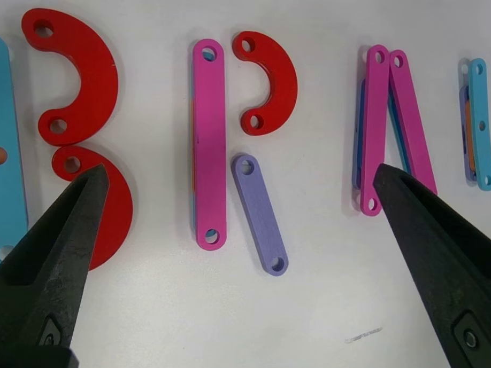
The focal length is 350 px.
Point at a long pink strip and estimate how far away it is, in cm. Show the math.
Position in the image: (376, 68)
Endpoints: (369, 215), (379, 45)
Size in the image = √((379 - 369)² + (215 - 45)²) = 170 px
Real size ≈ 13.1 cm
Distance from the camera = focal length × real size / size in the image = 350 × 13.1 / 170 = 27.0 cm
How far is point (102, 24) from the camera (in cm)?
19.9
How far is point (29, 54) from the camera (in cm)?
18.5
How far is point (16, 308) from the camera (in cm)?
6.7
